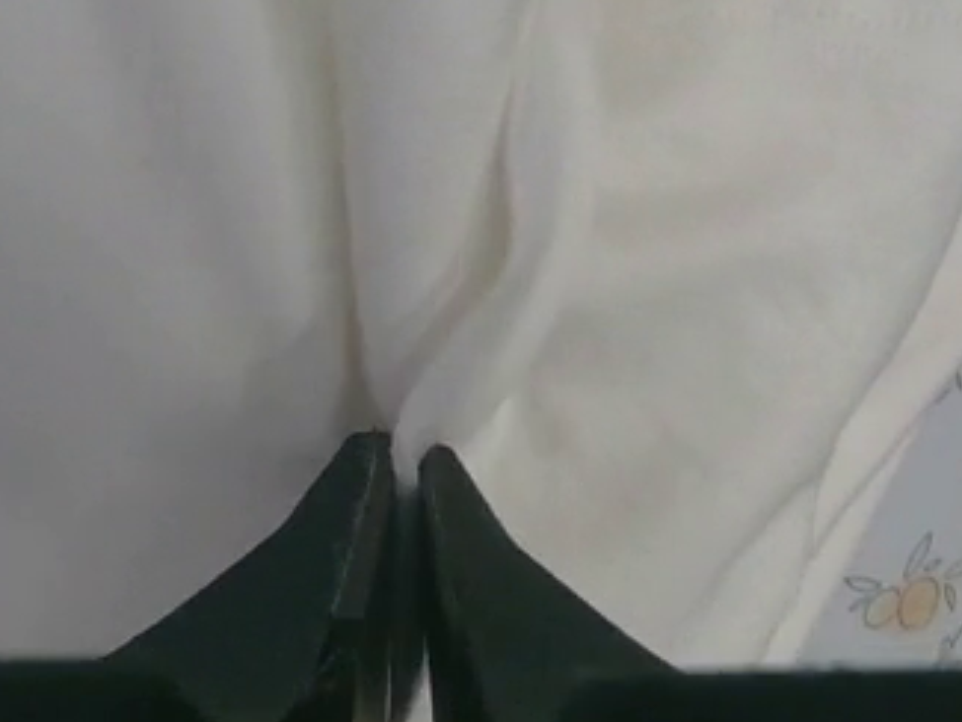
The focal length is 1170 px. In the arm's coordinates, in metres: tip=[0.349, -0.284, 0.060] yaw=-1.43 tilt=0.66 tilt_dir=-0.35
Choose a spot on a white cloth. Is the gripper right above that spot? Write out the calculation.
White cloth: pixel (96, 57)
Where the gripper would land: (386, 450)
Gap right in the picture ~ -0.030 m
Gap up in the picture ~ 0.050 m
Picture right, in the arm's axes = (cos(yaw), sin(yaw)) = (cos(-1.43), sin(-1.43)) = (0.140, -0.990)
Picture up, in the arm's axes = (-sin(yaw), cos(yaw)) = (0.990, 0.140)
Move = gap right * picture right + gap up * picture up = -0.030 * (0.140, -0.990) + 0.050 * (0.990, 0.140) = (0.045, 0.037) m
Target = tip + move = (0.349, -0.284) + (0.045, 0.037) = (0.394, -0.247) m
Distance to move = sqrt(0.045**2 + 0.037**2) = 0.058 m
Lined up (within 0.02 m)? 0.058 >= 0.02, so no
